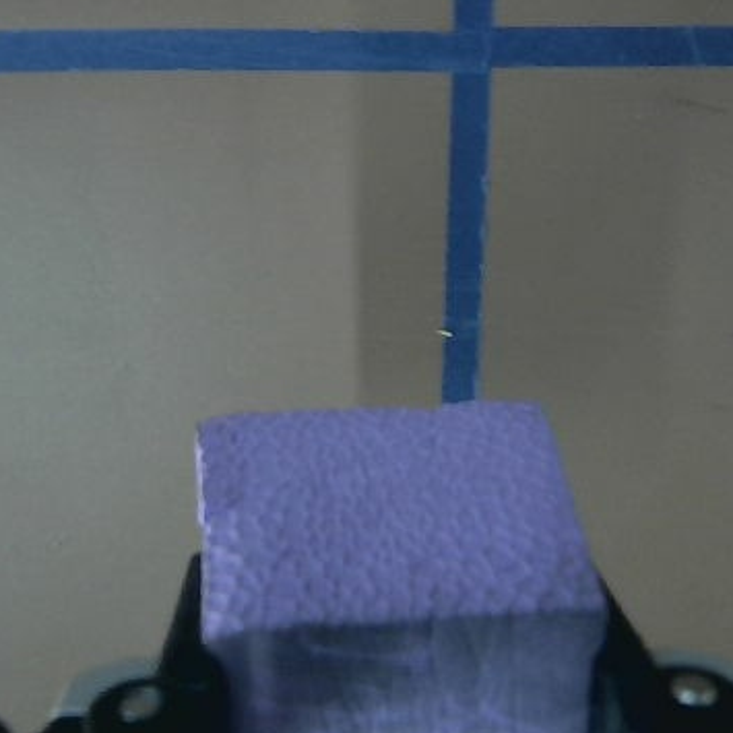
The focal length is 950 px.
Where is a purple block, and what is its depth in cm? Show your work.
Position in the image: (403, 589)
Edges: (206, 581), (594, 571)
Span in pixels = √((594 − 206)² + (581 − 571)²) = 388 px
Physical span ≈ 5.7 cm
Distance from the camera = focal length × physical span ÷ span in pixels = 950 × 5.7 ÷ 388 = 14.0 cm
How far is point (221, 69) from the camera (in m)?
0.233
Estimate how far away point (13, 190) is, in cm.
24.1
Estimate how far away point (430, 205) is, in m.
0.246
